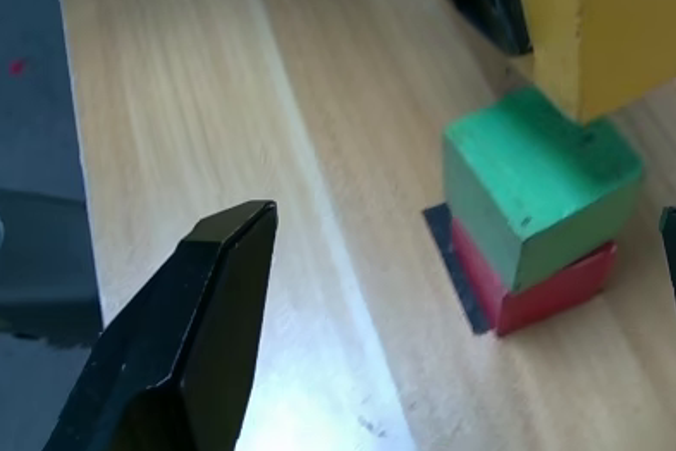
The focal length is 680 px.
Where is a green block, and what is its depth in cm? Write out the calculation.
Pixel: (542, 186)
Edges: (464, 222), (615, 131)
Size in pixels = √((615 - 464)² + (222 - 131)²) = 176 px
Actual size ≈ 5.1 cm
Depth = focal length × actual size / size in pixels = 680 × 5.1 / 176 = 19.7 cm
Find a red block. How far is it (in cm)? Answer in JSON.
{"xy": [511, 310], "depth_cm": 21.7}
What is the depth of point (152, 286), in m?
0.091
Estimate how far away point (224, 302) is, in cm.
9.5
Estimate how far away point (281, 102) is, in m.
0.290
